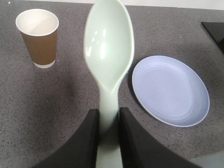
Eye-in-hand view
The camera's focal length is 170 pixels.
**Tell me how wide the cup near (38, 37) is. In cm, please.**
8.3 cm

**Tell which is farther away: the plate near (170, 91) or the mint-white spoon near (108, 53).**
The plate

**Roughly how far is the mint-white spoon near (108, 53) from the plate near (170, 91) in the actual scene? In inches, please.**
16.1 in

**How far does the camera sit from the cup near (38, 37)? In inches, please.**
14.2 in

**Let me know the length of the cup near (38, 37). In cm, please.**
13.4 cm

